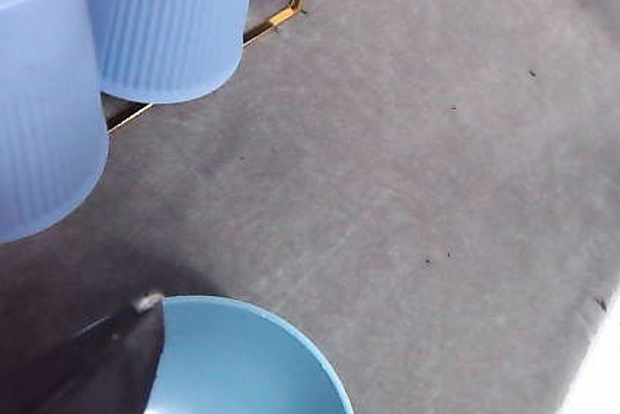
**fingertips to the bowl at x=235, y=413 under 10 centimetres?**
No.

